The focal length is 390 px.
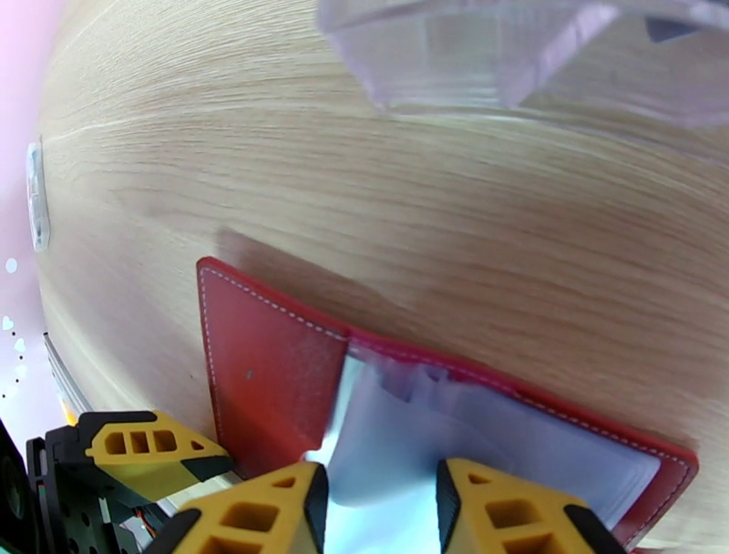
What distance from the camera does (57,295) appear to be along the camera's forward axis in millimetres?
287

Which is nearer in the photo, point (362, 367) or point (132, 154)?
point (362, 367)

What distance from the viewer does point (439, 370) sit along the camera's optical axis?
88 mm

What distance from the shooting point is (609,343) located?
0.071m

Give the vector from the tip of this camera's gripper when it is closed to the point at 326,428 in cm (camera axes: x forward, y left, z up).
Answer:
(2.0, 1.7, 0.6)

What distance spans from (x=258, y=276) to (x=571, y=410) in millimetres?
96

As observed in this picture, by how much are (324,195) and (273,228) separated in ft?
0.068

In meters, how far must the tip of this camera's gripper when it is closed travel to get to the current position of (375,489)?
0.016

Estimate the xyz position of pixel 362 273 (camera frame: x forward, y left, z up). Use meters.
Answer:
(0.097, 0.003, 0.003)

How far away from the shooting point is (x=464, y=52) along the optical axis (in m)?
0.070

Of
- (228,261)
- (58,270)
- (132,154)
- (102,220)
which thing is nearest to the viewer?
(228,261)

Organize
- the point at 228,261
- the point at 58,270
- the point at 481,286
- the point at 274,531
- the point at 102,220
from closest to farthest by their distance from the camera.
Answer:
the point at 274,531
the point at 481,286
the point at 228,261
the point at 102,220
the point at 58,270

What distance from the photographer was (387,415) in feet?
0.309

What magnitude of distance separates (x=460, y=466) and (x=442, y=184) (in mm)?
65

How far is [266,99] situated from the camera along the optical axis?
9.9 cm

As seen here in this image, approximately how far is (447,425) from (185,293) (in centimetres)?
11.2

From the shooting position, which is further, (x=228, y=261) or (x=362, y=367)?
(x=228, y=261)

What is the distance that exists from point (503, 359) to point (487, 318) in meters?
0.011

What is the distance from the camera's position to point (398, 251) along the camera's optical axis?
0.091 m

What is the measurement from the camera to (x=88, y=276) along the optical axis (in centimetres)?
20.8

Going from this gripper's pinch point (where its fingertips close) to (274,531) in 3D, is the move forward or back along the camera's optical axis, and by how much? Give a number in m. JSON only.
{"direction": "back", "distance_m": 0.032}

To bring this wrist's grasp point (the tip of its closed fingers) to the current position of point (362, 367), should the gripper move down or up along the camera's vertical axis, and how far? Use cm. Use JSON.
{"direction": "up", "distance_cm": 2.8}

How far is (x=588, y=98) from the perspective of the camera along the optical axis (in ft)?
0.199

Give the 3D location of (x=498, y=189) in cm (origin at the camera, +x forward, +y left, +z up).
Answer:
(7.6, -2.6, 2.0)

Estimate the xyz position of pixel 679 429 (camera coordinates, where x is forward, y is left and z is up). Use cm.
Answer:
(6.4, -7.3, -3.5)

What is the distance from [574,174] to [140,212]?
169 mm

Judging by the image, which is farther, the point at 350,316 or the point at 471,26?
the point at 350,316
